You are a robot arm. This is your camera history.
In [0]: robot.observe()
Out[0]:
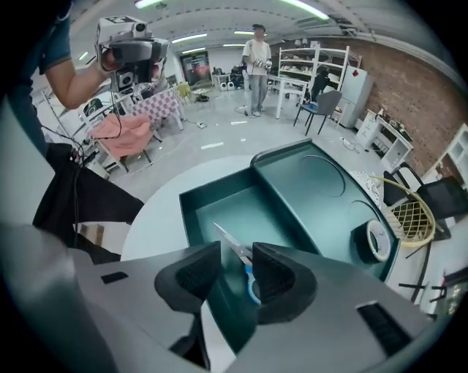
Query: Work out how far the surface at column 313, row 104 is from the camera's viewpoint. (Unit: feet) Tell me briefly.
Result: Around 4.4 feet.
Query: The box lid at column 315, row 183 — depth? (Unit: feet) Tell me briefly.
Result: 0.6 feet from the camera.
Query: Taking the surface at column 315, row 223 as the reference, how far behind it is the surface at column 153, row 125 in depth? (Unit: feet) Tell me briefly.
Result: About 5.7 feet.
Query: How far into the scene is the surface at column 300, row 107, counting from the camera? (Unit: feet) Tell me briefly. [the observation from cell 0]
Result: About 4.9 feet from the camera.
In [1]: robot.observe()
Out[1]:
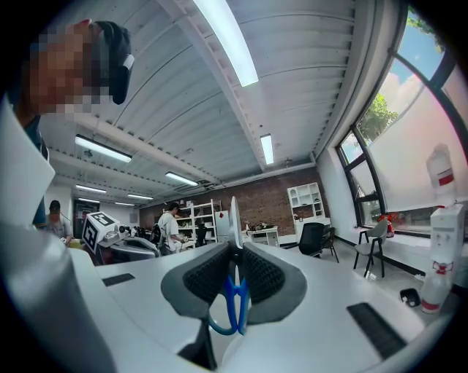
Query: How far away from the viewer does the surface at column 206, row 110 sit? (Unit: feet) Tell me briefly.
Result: That's 5.5 feet.
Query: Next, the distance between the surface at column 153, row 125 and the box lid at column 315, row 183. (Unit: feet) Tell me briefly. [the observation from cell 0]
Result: Somewhere around 9.6 feet.
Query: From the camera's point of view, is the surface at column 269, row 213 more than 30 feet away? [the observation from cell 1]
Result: No
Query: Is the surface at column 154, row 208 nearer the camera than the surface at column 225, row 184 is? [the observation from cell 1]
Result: No
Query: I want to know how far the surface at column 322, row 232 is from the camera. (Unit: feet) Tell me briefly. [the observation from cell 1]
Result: It's about 4.1 feet away.
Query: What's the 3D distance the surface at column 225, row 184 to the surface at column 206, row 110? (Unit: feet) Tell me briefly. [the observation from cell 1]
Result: Roughly 10.9 feet in a straight line.
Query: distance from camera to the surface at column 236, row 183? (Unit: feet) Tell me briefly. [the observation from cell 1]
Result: About 15.2 feet.
